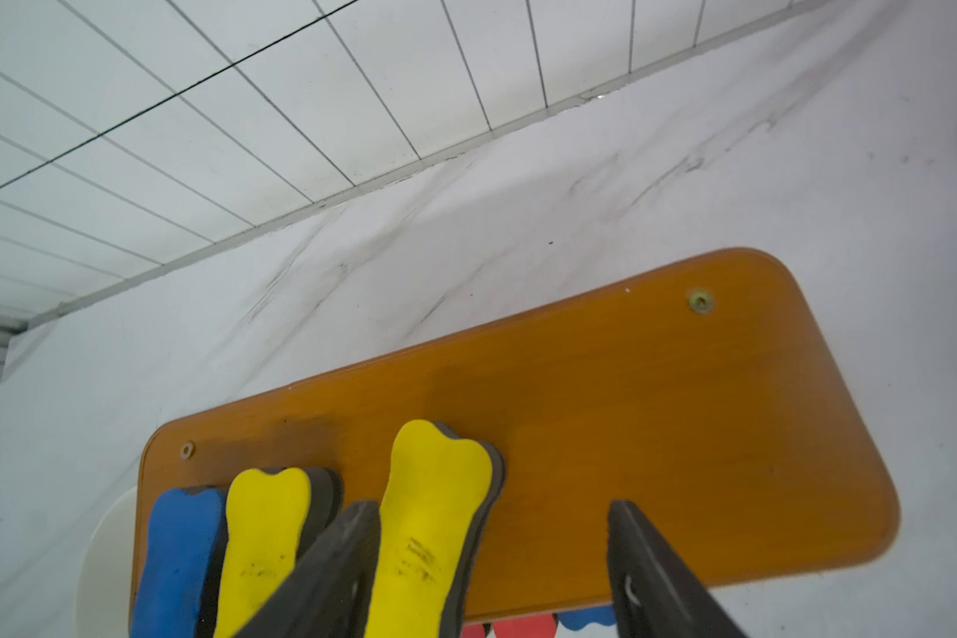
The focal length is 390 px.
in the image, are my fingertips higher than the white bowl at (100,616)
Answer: Yes.
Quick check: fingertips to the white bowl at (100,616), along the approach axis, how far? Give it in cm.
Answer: The white bowl: 9.7cm.
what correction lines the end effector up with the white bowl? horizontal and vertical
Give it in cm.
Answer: Needs 29.2cm to the left and 23.8cm down to point at the white bowl.
